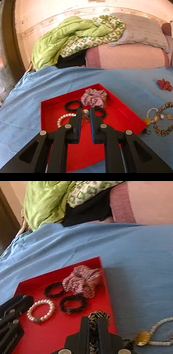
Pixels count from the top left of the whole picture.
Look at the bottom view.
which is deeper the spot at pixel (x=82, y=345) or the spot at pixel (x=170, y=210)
spot at pixel (x=170, y=210)
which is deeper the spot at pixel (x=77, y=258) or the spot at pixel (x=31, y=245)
spot at pixel (x=31, y=245)
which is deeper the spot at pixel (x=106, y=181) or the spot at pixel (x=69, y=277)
spot at pixel (x=106, y=181)
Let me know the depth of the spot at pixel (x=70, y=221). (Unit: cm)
72.0
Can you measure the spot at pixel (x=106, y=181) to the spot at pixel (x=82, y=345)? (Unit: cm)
61.8
